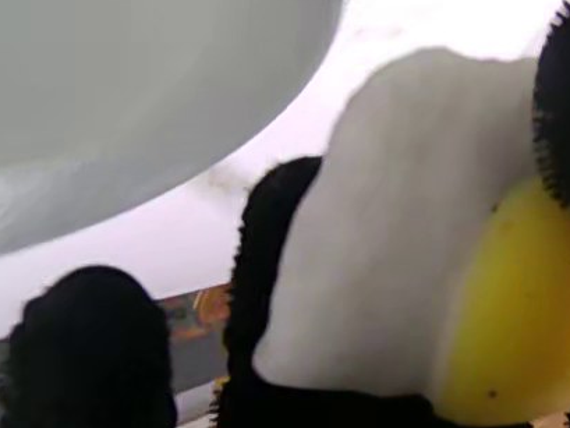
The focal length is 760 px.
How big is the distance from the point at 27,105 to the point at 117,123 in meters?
0.026

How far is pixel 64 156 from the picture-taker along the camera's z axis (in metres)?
0.218

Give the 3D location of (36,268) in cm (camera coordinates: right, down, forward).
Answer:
(-9.6, 2.3, 31.7)

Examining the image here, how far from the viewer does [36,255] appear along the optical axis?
0.995 ft

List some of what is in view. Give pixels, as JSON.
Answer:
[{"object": "fried egg", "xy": [470, 264]}]

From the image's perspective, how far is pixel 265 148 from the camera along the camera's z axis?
0.287 m

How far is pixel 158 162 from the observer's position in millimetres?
235

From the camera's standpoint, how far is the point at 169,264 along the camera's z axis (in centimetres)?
38.3

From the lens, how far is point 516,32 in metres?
0.277

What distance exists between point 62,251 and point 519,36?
19.0 centimetres

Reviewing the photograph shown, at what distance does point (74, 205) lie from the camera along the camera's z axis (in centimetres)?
23.6

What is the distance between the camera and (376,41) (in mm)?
242

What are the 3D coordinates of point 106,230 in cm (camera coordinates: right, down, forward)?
(-6.7, 0.8, 30.8)

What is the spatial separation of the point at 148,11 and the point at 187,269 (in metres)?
0.234
